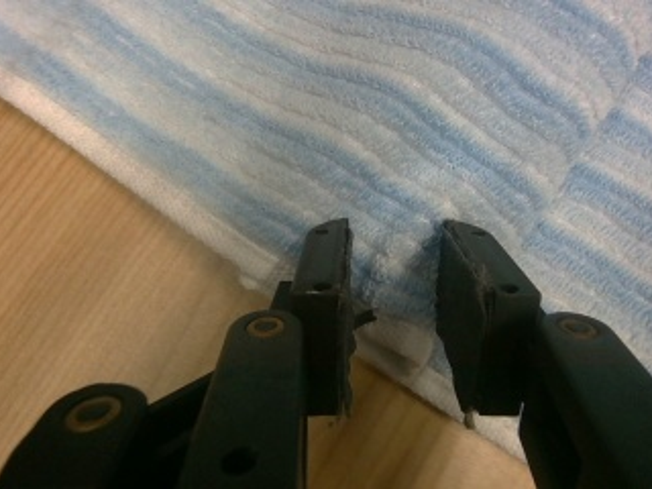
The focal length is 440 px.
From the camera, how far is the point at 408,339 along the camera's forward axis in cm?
10.0

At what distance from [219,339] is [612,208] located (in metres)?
0.12

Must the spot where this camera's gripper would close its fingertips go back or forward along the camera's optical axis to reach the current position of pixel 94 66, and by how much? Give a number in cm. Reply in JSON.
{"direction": "forward", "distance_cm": 2.2}

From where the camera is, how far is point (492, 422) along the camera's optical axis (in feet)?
0.31

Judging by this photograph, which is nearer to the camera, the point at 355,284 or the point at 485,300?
the point at 485,300

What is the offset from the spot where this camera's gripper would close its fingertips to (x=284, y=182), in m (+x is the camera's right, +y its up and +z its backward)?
(-0.027, 0.023, 0.000)

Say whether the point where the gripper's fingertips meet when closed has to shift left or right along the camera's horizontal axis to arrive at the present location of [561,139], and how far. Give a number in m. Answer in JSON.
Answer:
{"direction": "right", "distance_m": 0.043}

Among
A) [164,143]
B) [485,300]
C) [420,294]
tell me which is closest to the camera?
[485,300]

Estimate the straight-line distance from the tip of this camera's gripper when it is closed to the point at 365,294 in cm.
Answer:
1.2

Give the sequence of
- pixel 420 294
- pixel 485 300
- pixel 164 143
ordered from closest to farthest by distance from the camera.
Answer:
pixel 485 300
pixel 420 294
pixel 164 143

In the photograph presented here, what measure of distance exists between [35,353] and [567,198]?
5.71 inches

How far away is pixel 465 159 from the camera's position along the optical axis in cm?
10.9

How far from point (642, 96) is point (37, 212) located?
178mm

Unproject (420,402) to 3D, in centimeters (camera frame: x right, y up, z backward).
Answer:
(2.5, -4.2, -11.5)

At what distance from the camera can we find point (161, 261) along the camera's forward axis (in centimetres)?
12.4

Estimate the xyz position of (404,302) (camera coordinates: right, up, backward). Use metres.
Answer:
(0.018, -0.014, -0.103)

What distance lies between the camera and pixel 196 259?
123 mm

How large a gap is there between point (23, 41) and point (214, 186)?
7.9cm

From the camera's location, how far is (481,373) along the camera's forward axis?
0.07 meters

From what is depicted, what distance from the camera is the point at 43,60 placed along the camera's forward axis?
13.5 cm

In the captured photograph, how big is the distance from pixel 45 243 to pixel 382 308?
0.10 meters

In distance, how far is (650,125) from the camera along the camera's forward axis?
123mm

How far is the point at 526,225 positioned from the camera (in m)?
0.11

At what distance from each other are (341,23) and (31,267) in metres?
0.11

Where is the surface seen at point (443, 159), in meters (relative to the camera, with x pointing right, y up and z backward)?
(0.030, 0.021, -0.109)

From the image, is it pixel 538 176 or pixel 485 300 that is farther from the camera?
pixel 538 176
